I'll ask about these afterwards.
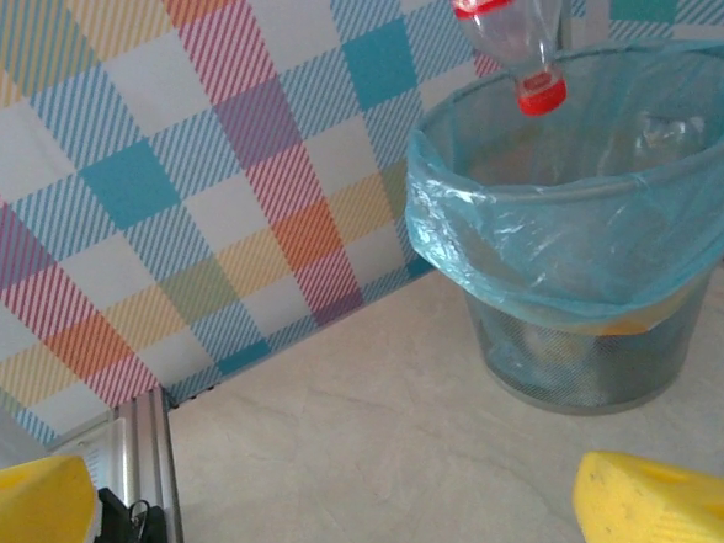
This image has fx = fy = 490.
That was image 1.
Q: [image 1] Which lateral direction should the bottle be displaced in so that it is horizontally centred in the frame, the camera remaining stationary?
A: left
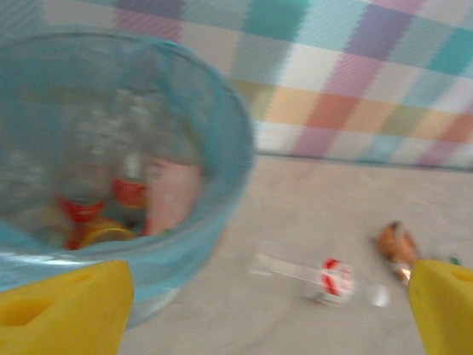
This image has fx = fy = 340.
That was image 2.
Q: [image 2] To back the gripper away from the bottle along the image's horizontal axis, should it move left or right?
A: left
